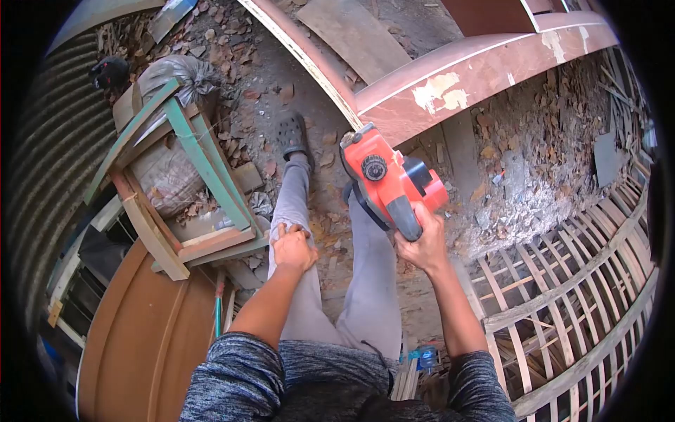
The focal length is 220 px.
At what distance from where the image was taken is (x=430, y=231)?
0.316m

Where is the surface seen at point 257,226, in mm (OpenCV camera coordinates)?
(-320, 51, 844)

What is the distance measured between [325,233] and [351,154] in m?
0.842

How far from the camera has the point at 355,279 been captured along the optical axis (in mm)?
598

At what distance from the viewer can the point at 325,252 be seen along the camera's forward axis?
1.302 metres

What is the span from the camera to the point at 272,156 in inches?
34.94

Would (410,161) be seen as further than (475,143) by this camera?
No

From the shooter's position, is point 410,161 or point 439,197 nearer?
point 410,161

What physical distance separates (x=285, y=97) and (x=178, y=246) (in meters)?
0.859

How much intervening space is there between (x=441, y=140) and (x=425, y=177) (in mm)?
575

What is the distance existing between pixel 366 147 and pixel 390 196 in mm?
91

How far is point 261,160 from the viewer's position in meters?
0.882

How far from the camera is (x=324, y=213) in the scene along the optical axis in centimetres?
108.6

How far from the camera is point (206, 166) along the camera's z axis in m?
0.612

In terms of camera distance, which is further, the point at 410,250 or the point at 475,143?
the point at 475,143

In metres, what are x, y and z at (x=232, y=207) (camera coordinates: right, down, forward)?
(-0.372, -0.022, 0.718)

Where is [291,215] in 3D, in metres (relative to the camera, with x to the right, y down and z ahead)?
(-0.128, 0.005, 0.628)

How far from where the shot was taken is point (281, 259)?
1.603 feet

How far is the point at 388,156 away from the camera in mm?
361

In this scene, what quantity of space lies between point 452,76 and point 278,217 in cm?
57.3

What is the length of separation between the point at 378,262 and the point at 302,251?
0.703 feet
